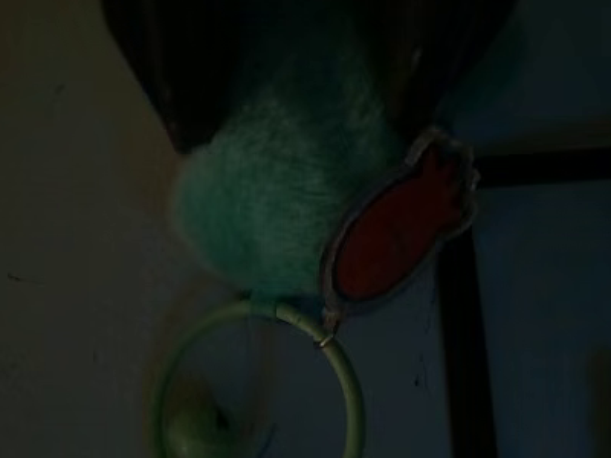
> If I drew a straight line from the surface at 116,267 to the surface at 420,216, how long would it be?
Around 7.0 cm.
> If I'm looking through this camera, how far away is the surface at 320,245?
Estimated at 9.0 cm.
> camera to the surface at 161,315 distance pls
About 13.1 cm from the camera.
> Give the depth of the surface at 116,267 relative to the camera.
I'd say 13.3 cm.
